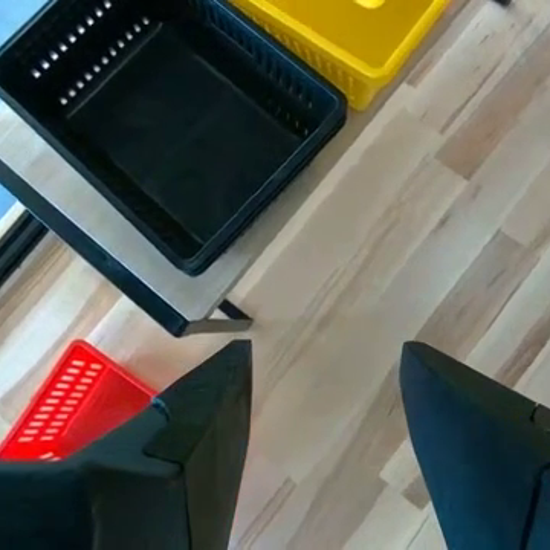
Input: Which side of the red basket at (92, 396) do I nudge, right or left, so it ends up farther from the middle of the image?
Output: right
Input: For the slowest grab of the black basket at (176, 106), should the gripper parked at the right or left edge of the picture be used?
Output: right
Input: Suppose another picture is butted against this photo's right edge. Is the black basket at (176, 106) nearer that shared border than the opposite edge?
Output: no
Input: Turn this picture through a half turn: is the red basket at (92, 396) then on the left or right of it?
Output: right
